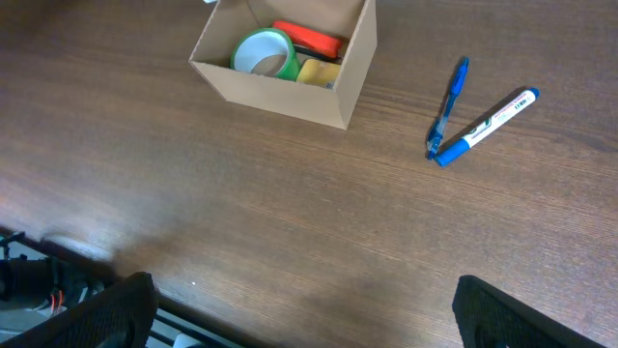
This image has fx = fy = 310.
quick one: wrist camera frame, up or down for the fingers to point at the tape roll at x=266, y=43
Answer in a sentence.
Shift up.
lateral delta fingertips to the tape roll at x=266, y=43
Answer in a sentence.
My estimate is 59 mm to the left.
Approach-axis distance from fingertips to the tape roll at x=266, y=43, please. Tell me briefly.
Estimated 409 mm.
